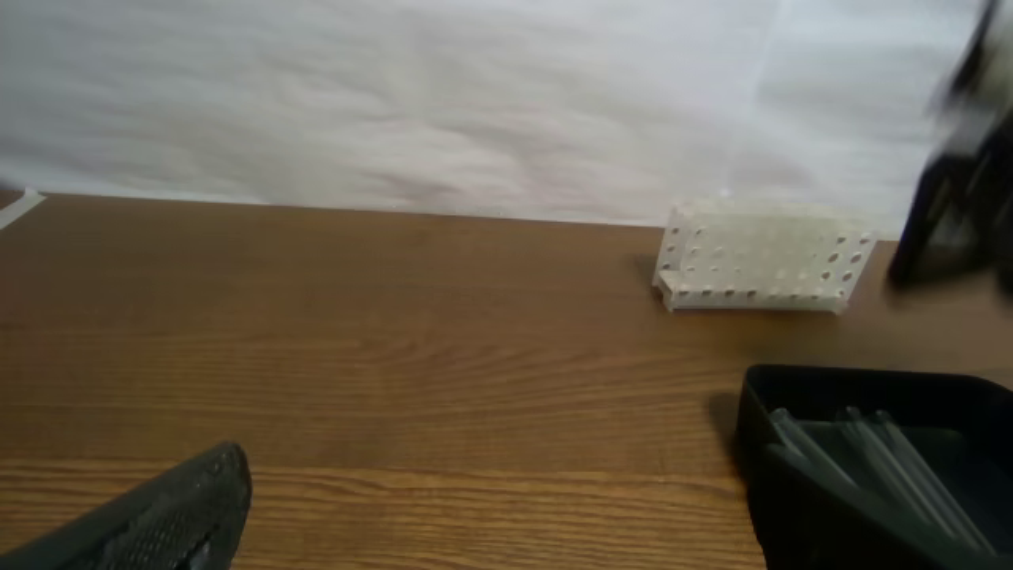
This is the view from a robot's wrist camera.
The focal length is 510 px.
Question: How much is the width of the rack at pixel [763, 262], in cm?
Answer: About 10 centimeters.

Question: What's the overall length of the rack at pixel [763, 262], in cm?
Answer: About 18 centimeters.

